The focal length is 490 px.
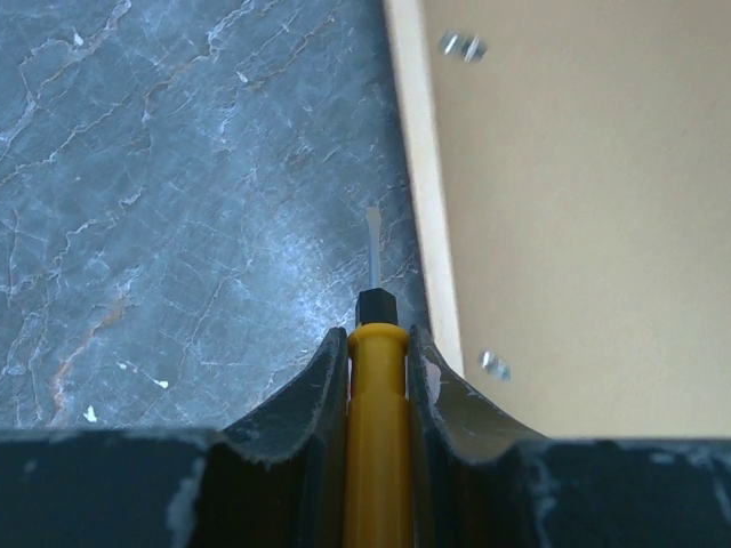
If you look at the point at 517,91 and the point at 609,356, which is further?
the point at 609,356

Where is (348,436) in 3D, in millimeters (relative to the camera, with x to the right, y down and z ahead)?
(-4, 37, 111)

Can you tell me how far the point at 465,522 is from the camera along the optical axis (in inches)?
2.22

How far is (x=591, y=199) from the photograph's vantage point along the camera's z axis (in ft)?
0.87

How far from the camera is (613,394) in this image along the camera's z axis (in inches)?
11.78

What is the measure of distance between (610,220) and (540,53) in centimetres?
9.8

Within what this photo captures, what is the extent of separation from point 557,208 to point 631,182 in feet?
0.14

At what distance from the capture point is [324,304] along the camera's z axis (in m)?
0.29

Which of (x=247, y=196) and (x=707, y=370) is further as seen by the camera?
(x=707, y=370)

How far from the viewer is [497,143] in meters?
0.26

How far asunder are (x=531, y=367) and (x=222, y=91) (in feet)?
0.76

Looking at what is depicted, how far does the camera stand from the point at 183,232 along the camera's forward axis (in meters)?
0.27

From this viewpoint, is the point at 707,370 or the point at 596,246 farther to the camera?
the point at 707,370

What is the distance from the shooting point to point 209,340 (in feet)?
0.95

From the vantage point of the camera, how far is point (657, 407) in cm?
30.3

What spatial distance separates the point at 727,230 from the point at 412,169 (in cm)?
18.5

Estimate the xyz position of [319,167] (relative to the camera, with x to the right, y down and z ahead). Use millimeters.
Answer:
(-24, -57, 265)

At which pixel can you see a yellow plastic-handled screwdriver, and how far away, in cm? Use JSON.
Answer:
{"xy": [378, 445], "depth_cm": 10.6}
